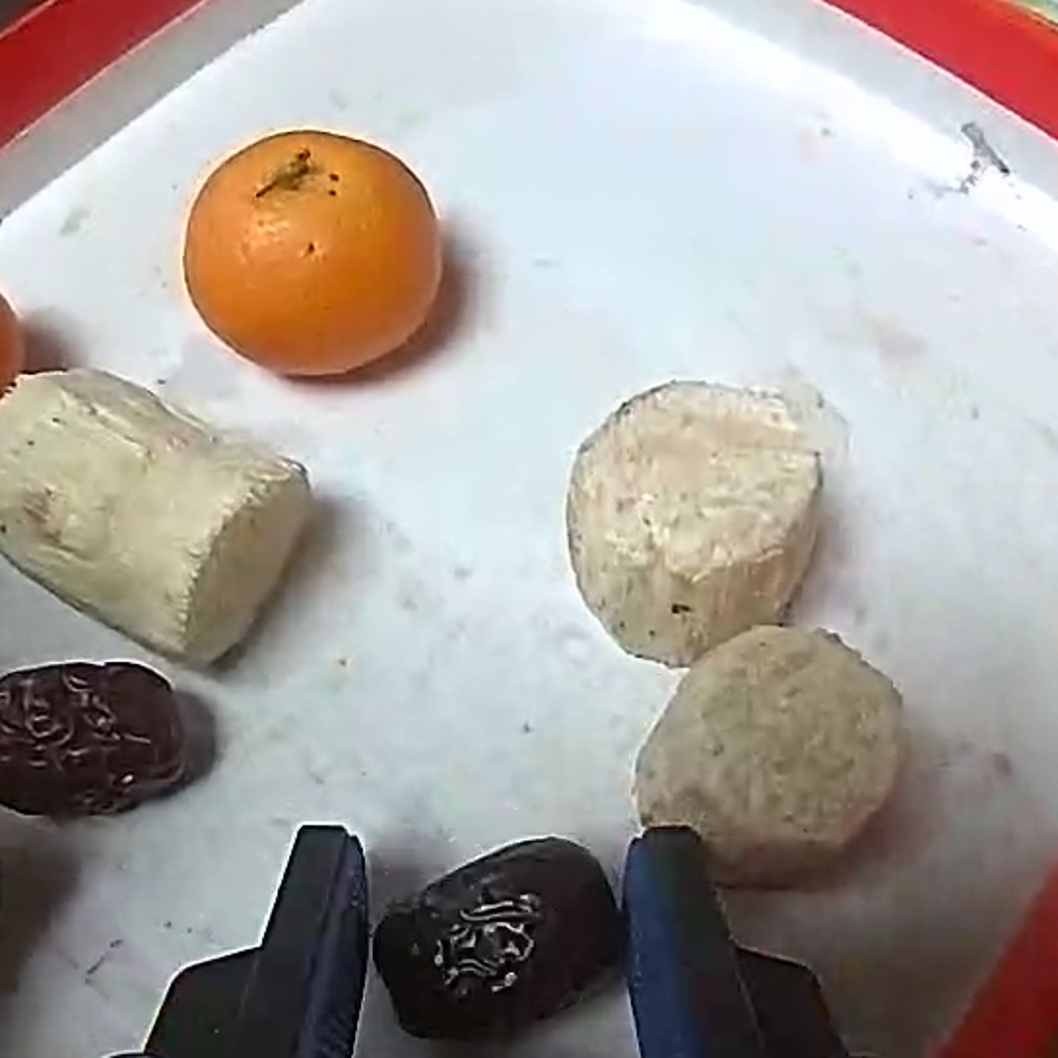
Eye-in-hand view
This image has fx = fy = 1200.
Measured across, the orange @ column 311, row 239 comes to 3.5 cm.
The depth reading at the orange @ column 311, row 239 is 14.9 cm.
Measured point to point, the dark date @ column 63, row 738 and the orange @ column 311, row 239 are 7.0 cm apart.
